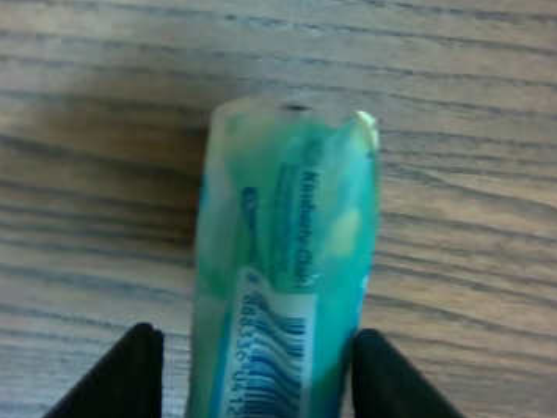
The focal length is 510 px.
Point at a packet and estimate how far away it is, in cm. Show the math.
Location: (291, 190)
Edge pixels: (197, 272), (366, 283)
Size in pixels = sqrt((366 - 197)^2 + (283 - 272)^2) = 169 px
Real size: about 2.9 cm
Depth = focal length * real size / size in pixels = 510 * 2.9 / 169 = 8.8 cm
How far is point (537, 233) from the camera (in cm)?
14.4
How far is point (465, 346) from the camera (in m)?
0.144
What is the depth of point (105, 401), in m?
0.066
